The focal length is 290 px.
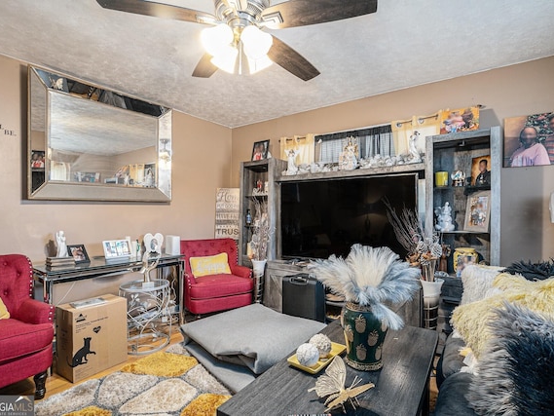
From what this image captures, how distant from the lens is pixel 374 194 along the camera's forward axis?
9.63ft

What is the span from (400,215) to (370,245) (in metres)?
0.42

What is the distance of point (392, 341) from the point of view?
163cm

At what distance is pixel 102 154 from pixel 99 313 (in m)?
1.62

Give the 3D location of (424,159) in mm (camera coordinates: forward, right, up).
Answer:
(2691, 1377, 455)

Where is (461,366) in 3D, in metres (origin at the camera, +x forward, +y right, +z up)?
(1.35, 0.87, -0.75)

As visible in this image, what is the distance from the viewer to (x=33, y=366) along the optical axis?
6.23 ft

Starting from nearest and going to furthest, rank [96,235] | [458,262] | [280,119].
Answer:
1. [458,262]
2. [96,235]
3. [280,119]

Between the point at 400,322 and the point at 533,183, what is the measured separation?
2031mm

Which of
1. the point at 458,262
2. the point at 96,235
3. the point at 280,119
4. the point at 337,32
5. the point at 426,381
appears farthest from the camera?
the point at 280,119

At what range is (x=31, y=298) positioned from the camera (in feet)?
7.55

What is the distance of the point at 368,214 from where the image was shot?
2.97 m

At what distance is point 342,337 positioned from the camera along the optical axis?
1718mm

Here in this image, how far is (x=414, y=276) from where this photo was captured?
53.1 inches

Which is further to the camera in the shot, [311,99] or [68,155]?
[311,99]

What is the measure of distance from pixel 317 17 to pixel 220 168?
3.09m

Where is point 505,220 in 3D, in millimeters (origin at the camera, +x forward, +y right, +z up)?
(2470, 1980, -109)

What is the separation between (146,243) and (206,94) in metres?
1.74

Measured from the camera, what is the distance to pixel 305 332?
6.89 ft

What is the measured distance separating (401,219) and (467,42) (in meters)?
1.50

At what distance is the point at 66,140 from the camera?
2797 mm

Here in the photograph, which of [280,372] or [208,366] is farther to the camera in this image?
[208,366]
